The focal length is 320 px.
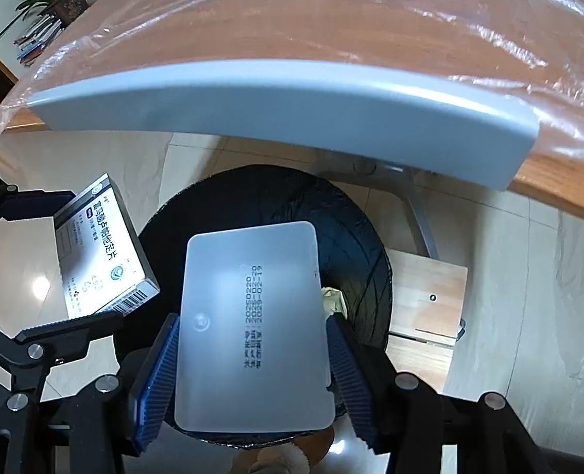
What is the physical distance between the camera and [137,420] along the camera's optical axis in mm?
61

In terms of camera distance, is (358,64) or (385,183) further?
(385,183)

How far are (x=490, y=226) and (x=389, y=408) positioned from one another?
1.034 m

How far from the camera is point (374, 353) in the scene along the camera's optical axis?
3.57 inches

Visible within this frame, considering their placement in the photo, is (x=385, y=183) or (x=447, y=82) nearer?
(x=447, y=82)

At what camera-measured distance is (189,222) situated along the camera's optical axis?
0.306m

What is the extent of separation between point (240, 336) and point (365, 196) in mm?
909

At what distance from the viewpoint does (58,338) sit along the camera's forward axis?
0.106 meters

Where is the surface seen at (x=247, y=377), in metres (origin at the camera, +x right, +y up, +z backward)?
(-0.014, -0.046, -0.096)

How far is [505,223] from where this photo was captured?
883 mm

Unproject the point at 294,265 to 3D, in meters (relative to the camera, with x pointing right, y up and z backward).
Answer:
(0.001, -0.010, -0.117)

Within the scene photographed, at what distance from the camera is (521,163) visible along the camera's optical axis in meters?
0.089

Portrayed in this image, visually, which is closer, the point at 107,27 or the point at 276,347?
the point at 276,347

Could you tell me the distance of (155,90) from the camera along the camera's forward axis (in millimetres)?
122

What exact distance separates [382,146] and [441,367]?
40.9cm

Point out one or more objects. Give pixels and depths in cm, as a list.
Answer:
- wooden board (426,295): 44.2 cm
- medicine box (103,249): 14.4 cm
- bin (354,229): 26.3 cm
- frosted white plastic case (255,327): 10.5 cm

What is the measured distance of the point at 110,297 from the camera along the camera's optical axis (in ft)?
0.425

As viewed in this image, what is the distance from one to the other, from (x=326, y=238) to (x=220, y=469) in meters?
0.377
